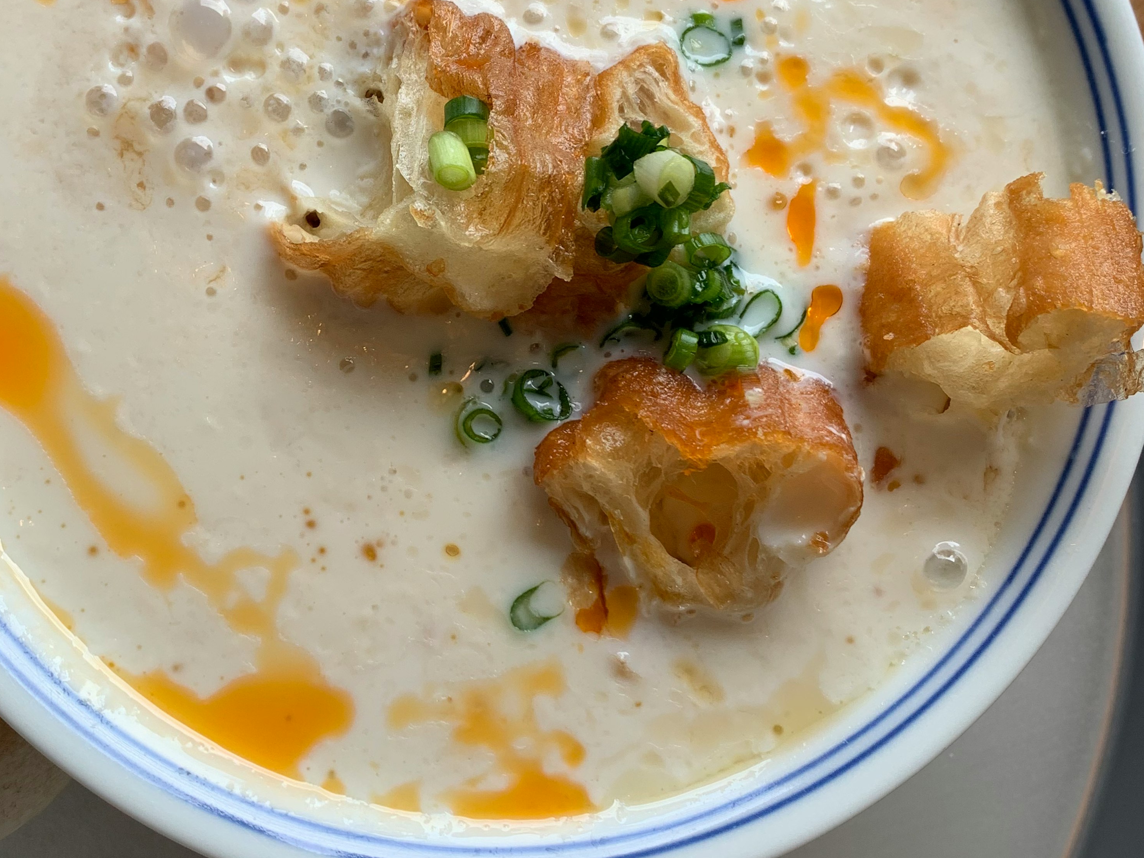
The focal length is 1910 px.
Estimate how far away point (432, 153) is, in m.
0.225
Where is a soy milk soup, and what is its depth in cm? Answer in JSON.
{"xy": [261, 88], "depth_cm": 24.2}
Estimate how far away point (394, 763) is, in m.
0.239
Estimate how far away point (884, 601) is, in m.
0.244
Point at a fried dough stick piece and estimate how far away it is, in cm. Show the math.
Location: (516, 181)
Edge pixels: (326, 276), (674, 67)
Size in the image = √((674 − 326)² + (276 − 67)²) = 406 px
True size ≈ 4.9 cm
Depth = focal length × true size / size in the image = 1910 × 4.9 / 406 = 23.1 cm
